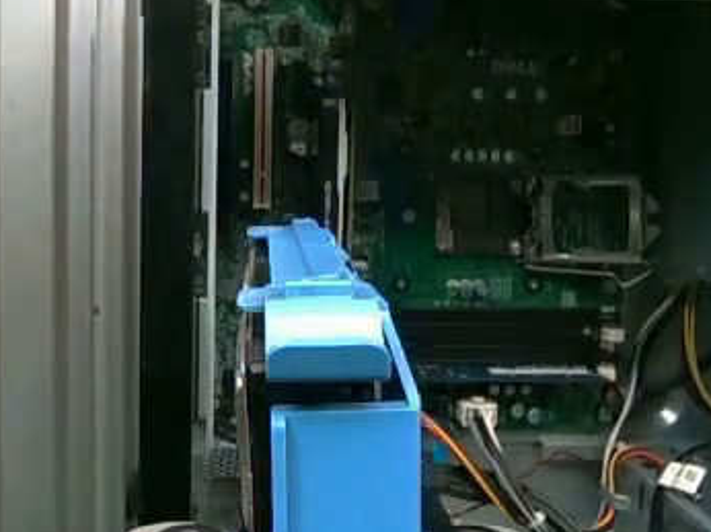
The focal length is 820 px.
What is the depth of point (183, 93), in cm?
29.1
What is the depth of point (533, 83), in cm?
45.0
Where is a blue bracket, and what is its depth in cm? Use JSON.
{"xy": [344, 457], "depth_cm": 11.1}
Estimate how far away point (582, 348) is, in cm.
44.7
